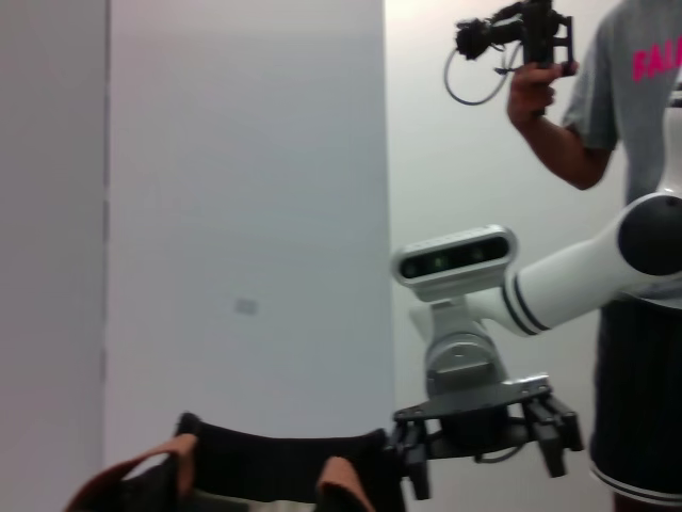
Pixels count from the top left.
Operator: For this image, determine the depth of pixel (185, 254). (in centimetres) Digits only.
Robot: 86.0
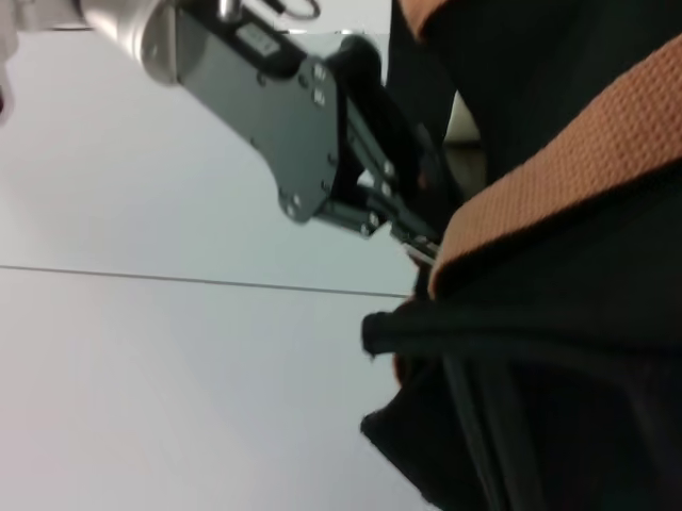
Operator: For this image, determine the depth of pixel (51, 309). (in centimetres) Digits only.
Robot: 66.0
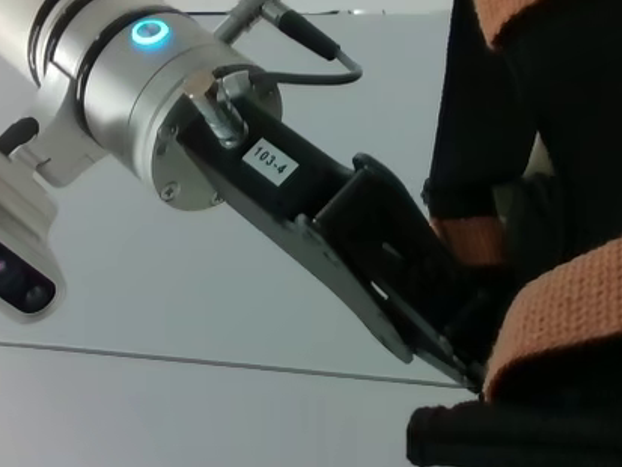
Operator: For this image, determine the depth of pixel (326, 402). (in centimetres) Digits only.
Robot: 63.6
